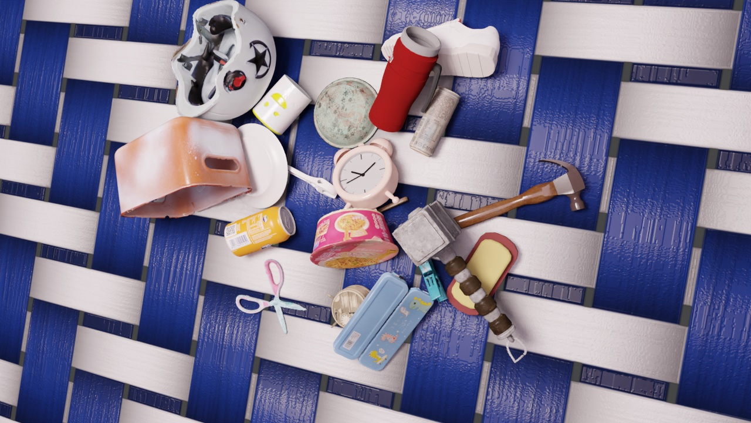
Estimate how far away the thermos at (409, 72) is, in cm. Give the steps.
Edges: (425, 29), (385, 131)
Real size across the view ~ 21.4 cm
Size in the image = sqrt((425 - 385)**2 + (131 - 29)**2) = 110 px
Focal length ~ 540 px
Depth = focal length * real size / size in the image = 540 * 21.4 / 110 = 105.1 cm
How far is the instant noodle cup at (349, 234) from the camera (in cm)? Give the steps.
Edges: (313, 248), (398, 248)
Real size across the view ~ 17.3 cm
Size in the image = 398 - 313 = 85 px
Depth = focal length * real size / size in the image = 540 * 17.3 / 85 = 109.9 cm
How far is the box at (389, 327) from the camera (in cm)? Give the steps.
Edges: (402, 278), (344, 357)
Real size across the view ~ 19.9 cm
Size in the image = sqrt((402 - 344)**2 + (357 - 278)**2) = 98 px
Depth = focal length * real size / size in the image = 540 * 19.9 / 98 = 109.7 cm
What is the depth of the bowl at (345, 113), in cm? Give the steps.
Edges: (346, 77), (346, 148)
Real size across the view ~ 15.2 cm
Size in the image = 148 - 77 = 71 px
Depth = focal length * real size / size in the image = 540 * 15.2 / 71 = 115.6 cm
